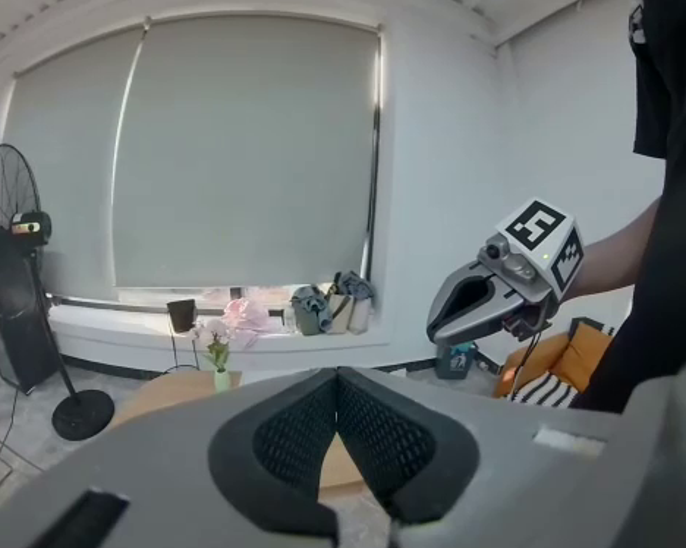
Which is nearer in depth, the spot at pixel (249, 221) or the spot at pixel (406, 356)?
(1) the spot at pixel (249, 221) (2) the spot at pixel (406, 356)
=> (1)
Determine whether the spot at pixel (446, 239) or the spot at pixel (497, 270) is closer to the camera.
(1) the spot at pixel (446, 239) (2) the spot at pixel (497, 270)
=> (2)
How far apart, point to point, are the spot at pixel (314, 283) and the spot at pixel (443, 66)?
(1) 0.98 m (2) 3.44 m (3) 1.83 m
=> (3)
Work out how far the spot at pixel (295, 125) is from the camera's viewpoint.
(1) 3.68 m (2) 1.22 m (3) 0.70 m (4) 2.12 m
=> (2)
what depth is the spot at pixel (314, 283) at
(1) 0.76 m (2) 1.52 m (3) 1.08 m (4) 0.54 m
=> (2)
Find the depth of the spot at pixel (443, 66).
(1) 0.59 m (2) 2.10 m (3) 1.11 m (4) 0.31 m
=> (3)
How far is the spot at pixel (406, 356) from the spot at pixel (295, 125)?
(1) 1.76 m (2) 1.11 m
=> (1)
